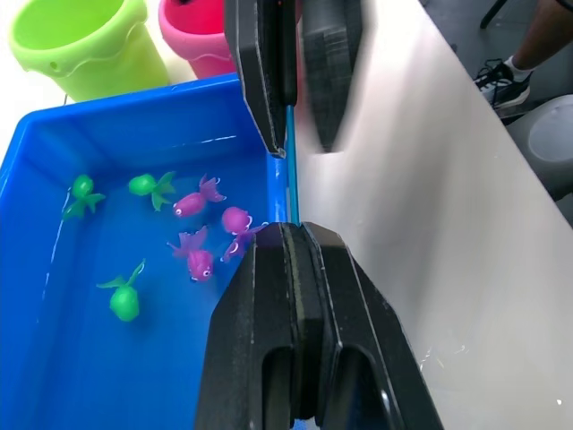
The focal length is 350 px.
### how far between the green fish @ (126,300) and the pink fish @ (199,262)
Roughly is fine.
Approximately 5 cm

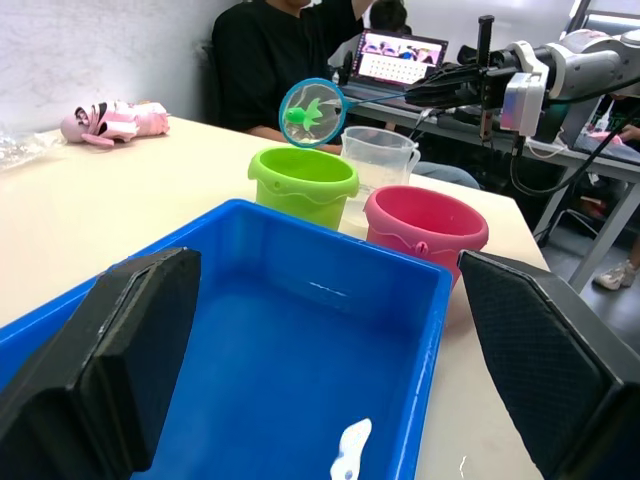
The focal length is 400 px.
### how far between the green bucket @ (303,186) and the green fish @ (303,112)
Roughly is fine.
Approximately 17 cm

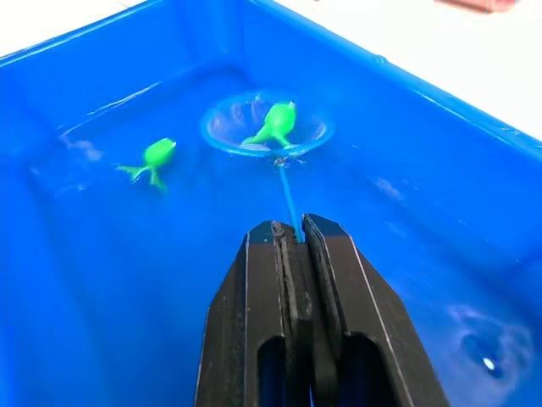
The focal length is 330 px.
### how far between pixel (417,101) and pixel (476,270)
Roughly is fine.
Approximately 8 cm

